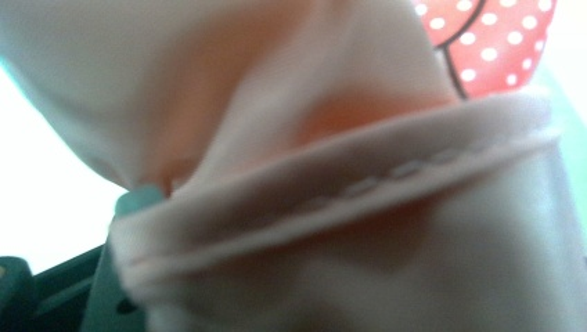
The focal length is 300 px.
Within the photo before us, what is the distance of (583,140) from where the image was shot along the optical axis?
0.731ft

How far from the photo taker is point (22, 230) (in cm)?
20.2

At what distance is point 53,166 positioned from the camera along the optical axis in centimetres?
21.3

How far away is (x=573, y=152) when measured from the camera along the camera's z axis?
0.220 meters

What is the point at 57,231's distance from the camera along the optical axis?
0.202 meters

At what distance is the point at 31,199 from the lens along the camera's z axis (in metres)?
0.208

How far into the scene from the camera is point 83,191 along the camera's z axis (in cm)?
21.0

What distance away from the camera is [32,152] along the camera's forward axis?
0.706 feet

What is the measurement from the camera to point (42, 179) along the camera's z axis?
0.211m
